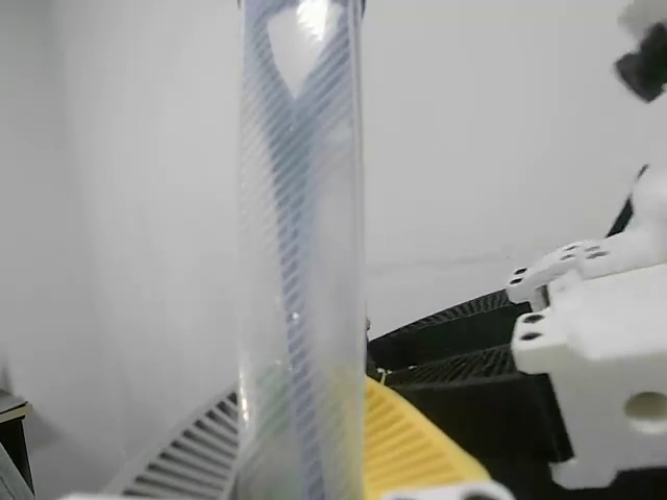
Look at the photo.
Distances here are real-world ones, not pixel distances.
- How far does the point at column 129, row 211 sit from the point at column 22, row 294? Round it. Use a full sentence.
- Taking depth into account, the point at column 22, row 294 and the point at column 129, row 211 are 39 cm apart.
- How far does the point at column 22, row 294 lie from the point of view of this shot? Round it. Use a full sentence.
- The z-distance from the camera to the point at column 22, row 294 is 131 cm.
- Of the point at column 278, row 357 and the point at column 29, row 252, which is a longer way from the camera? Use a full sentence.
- Of the point at column 278, row 357 and the point at column 29, row 252, the more distant from the viewpoint is the point at column 29, row 252.
